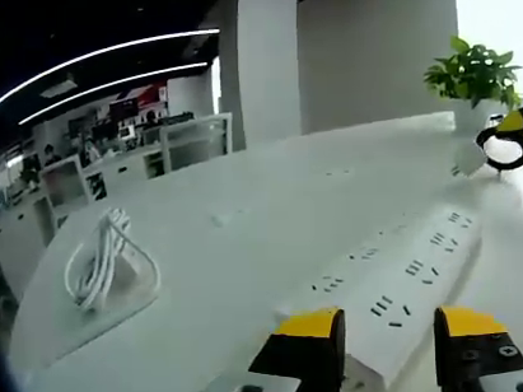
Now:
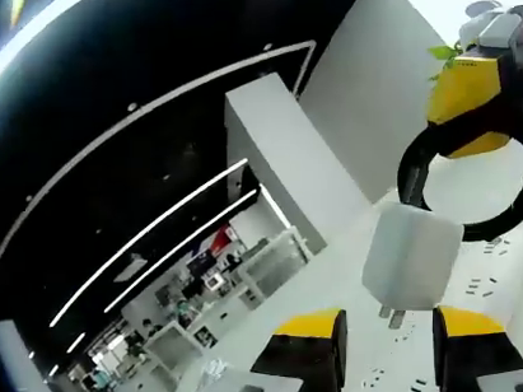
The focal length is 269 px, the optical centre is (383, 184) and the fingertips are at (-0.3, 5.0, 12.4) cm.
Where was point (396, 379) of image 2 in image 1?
[358, 292]
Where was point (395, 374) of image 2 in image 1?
[356, 287]
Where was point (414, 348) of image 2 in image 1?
[378, 270]
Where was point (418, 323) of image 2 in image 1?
[381, 248]
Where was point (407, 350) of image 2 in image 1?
[370, 270]
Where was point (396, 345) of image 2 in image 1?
[353, 261]
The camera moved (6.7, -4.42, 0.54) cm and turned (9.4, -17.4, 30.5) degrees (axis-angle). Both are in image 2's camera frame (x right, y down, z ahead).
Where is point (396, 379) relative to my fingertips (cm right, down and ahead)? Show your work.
In image 1: (358, 292)
Lens distortion: large, but it has little effect on this depth
Corrected for the turn = (358, 292) rotated by (-9.4, 17.4, -30.5) degrees = (519, 327)
Parallax in x = 519 - 396 = 123 px
Pixels from centre = 519 - 383 = 136 px
Depth = (focal length × move right - pixels from centre × move ahead) / parallax = (269 × 6.7 - 136 × 0.54) / 123 = (1802.3 - 73.44) / 123 = 1728.86 / 123 = 14.1 cm
Right of the camera ≈ 0.9 cm
Down from the camera ≈ 12.7 cm
From the fingertips = (right, down, depth) - fingertips = (0.9, 12.7, 14.1) - (-0.3, 5.0, 12.4) = (1.2, 7.7, 1.7) cm
Would closing now pinch that exact spot? no
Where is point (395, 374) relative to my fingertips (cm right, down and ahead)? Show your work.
In image 1: (356, 287)
Lens distortion: large, but it has little effect on this depth
Corrected for the turn = (356, 287) rotated by (-9.4, 17.4, -30.5) degrees = (513, 323)
Parallax in x = 513 - 395 = 118 px
Pixels from centre = 513 - 383 = 130 px
Depth = (focal length × move right - pixels from centre × move ahead) / parallax = (269 × 6.7 - 130 × 0.54) / 118 = (1802.3 - 70.2) / 118 = 1732.1 / 118 = 14.7 cm
Right of the camera ≈ 0.8 cm
Down from the camera ≈ 12.7 cm
From the fingertips = (right, down, depth) - fingertips = (0.8, 12.7, 14.7) - (-0.3, 5.0, 12.4) = (1.1, 7.7, 2.3) cm
Would closing now pinch that exact spot? no
